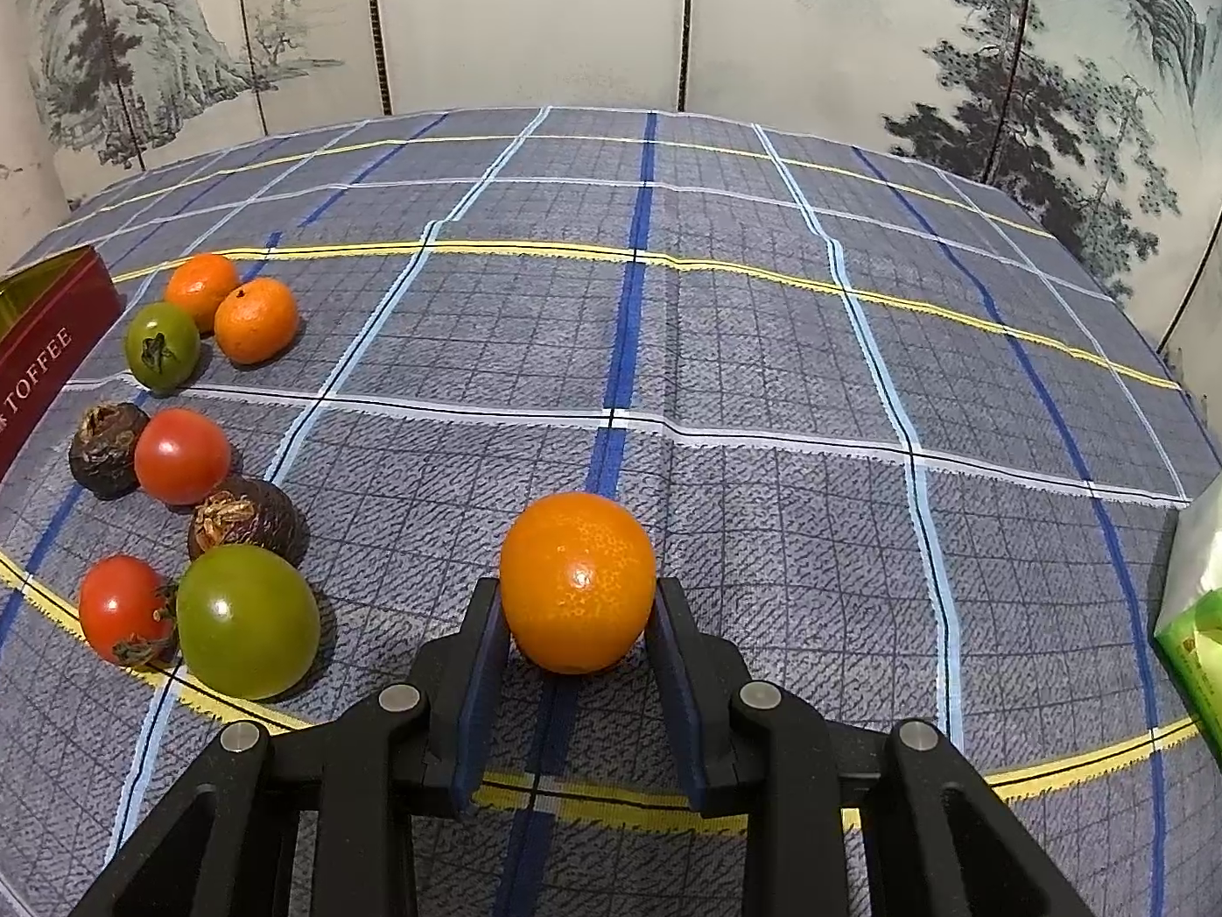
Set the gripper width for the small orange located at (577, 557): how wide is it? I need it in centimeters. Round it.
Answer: around 3 cm
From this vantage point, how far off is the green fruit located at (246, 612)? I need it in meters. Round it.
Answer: around 0.09 m
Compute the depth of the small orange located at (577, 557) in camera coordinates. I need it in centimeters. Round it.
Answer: around 10 cm
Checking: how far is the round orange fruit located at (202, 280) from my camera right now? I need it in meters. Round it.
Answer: around 0.20 m
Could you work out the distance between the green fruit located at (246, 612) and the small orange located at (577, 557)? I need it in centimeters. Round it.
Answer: around 7 cm
